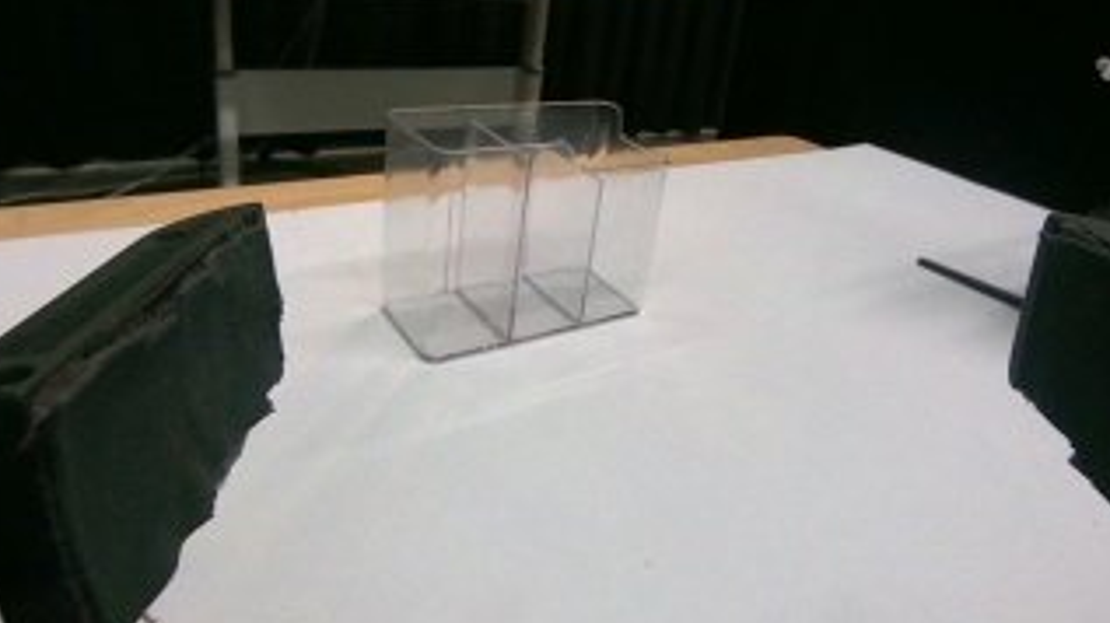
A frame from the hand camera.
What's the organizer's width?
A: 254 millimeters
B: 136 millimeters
B

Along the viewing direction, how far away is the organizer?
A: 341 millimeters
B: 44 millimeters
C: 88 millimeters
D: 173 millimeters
A

